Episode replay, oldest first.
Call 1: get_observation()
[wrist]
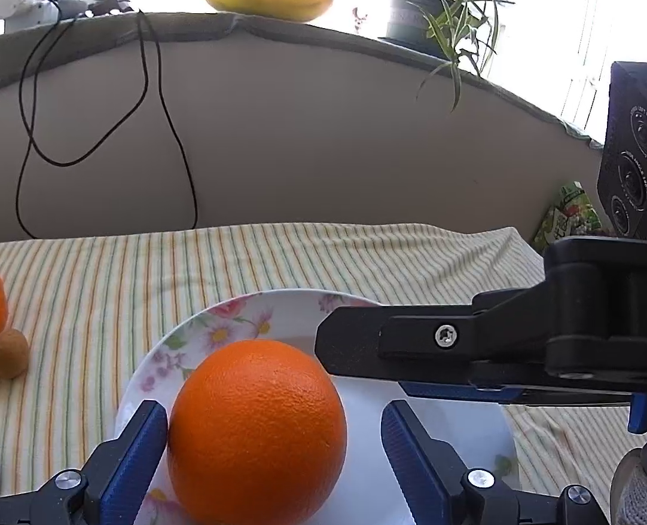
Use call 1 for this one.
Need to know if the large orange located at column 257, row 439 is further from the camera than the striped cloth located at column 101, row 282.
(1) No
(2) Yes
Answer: 1
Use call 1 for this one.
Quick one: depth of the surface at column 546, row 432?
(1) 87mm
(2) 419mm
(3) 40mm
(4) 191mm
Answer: 4
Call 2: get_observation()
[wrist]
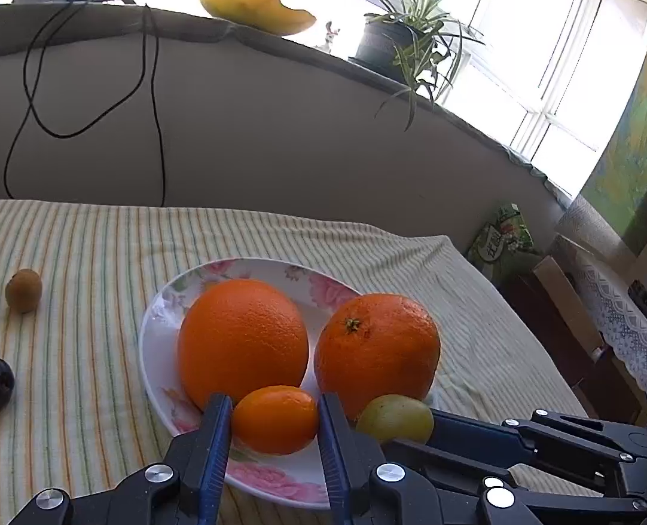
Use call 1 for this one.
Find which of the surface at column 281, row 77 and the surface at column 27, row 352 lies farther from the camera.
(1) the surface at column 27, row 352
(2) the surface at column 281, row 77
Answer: 2
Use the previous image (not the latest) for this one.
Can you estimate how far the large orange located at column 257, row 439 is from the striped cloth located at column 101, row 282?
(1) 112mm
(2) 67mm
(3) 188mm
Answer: 3
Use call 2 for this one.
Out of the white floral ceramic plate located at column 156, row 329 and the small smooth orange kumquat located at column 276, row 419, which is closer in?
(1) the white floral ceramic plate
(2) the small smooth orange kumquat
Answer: 2
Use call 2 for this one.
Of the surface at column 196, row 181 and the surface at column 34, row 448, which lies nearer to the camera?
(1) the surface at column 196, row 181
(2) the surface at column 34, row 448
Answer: 2
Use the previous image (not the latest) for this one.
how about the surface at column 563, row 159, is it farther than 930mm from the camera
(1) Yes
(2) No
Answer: 2
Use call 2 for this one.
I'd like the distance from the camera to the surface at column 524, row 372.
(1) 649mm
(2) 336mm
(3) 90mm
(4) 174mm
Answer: 2
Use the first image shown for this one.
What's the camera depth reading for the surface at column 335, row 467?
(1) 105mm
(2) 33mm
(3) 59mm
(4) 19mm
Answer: 1
